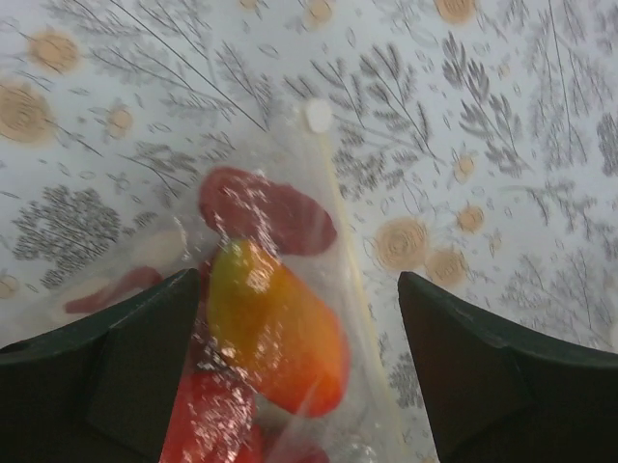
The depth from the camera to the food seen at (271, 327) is eighteen centimetres.
